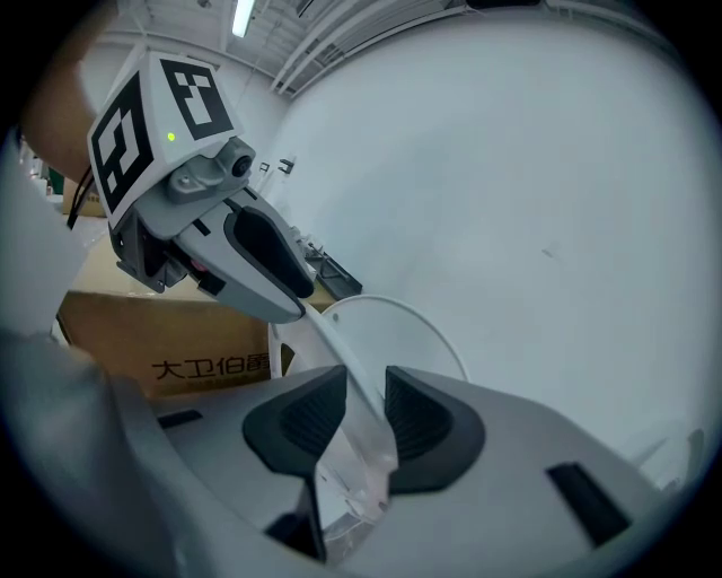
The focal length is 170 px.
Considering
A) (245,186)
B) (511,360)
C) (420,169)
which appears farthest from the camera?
(420,169)

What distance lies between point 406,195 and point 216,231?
547 mm

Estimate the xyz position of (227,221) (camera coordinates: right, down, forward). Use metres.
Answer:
(-0.083, -0.038, 0.083)

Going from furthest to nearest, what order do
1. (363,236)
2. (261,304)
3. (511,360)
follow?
(363,236), (511,360), (261,304)

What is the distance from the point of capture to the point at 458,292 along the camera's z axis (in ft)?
1.271

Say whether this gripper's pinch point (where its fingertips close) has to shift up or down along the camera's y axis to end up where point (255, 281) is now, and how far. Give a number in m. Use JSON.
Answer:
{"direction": "up", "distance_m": 0.055}

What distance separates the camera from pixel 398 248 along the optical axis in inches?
20.05

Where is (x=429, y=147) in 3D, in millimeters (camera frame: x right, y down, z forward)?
(214, -462, 457)

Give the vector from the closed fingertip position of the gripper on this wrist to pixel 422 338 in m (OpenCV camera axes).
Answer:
(0.085, 0.019, 0.113)

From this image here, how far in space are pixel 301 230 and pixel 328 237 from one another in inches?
11.65

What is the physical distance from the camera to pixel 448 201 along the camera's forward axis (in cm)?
41.7

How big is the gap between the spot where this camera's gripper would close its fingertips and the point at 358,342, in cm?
18.3

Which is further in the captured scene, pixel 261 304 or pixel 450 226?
pixel 450 226

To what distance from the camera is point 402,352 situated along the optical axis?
0.233 meters

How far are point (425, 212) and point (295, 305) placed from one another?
472mm

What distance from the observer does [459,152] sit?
0.392 m

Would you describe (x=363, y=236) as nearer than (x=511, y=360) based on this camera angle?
No

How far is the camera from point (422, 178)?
0.471m

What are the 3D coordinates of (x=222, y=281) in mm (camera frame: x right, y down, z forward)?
(-72, -2, 71)

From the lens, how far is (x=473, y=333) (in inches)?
13.98

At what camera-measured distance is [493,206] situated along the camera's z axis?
34.0 cm

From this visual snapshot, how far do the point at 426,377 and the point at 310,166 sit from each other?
1.337m

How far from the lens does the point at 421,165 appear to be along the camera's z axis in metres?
0.475

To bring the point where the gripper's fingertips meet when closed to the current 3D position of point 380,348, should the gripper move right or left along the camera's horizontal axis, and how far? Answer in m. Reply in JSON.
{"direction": "right", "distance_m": 0.031}

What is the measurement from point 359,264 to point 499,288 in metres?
0.438

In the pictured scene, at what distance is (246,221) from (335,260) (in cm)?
58.7

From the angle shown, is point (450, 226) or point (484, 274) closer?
point (484, 274)
